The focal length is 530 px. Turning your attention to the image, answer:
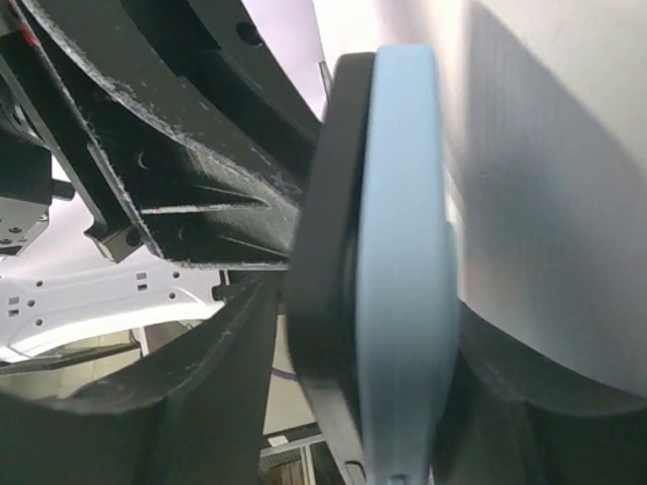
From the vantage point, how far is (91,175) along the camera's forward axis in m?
0.181

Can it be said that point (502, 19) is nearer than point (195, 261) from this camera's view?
Yes

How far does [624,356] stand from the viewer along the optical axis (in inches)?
3.31

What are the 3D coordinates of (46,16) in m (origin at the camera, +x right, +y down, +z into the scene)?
(-0.071, -0.058, 0.137)

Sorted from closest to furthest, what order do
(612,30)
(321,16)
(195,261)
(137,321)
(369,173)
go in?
(612,30)
(369,173)
(195,261)
(137,321)
(321,16)

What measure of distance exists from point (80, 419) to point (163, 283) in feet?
1.445

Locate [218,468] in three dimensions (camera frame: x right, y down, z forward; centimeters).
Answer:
(-1.6, 3.5, 8.5)

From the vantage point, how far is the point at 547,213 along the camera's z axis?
0.100 meters

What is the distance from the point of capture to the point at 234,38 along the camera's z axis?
0.164 m

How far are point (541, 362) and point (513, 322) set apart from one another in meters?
0.059

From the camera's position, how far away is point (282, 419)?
2.636 m

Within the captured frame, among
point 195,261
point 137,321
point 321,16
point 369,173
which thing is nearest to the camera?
point 369,173

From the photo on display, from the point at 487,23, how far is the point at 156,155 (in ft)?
0.365

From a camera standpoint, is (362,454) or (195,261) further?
(195,261)

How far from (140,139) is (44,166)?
122 millimetres

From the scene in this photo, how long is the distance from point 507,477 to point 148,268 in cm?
44.3

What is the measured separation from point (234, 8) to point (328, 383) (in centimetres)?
13.2

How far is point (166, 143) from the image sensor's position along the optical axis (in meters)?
0.170

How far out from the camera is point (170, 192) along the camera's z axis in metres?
0.176

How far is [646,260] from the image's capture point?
7.1cm

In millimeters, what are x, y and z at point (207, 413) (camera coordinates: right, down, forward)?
(-17, 25, 79)

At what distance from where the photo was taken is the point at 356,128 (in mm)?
96
